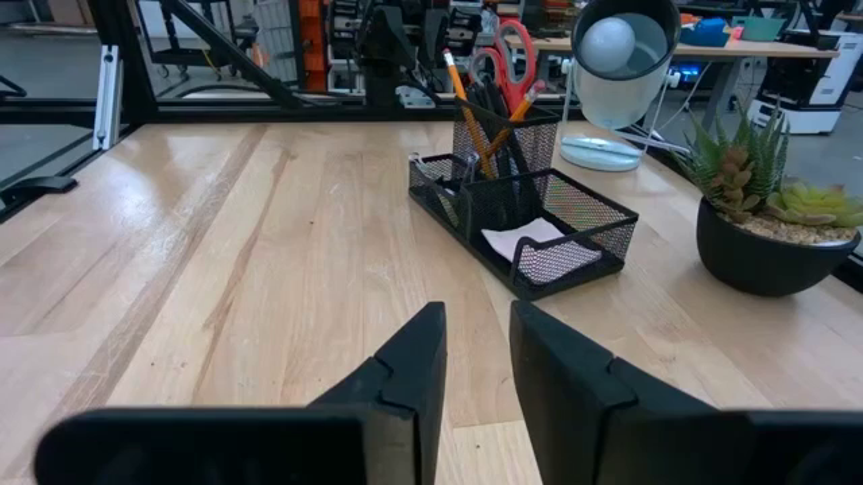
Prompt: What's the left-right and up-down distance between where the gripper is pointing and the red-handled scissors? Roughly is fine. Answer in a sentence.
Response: I'd say 66 millimeters right and 53 millimeters up.

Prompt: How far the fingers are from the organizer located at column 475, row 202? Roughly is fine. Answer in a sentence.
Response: It measures 264 millimeters.

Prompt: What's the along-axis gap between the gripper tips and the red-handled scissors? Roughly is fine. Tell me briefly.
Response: Approx. 351 millimeters.

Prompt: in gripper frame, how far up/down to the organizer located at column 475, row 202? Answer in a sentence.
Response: Shift 40 millimeters down.

